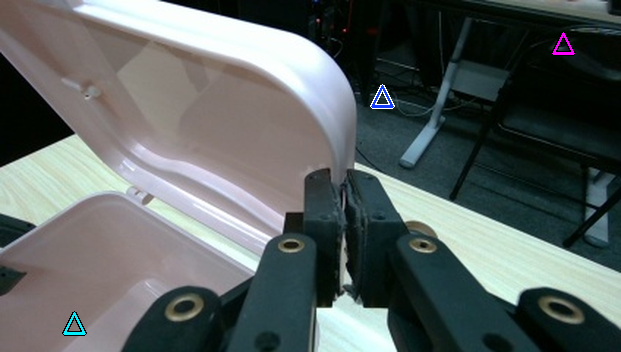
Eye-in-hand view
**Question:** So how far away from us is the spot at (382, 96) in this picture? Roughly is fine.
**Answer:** About 197 cm.

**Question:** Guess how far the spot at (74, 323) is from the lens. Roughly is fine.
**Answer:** About 28 cm.

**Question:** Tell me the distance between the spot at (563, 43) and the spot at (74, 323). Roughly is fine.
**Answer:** About 114 cm.

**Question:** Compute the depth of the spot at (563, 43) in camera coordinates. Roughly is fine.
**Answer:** About 83 cm.

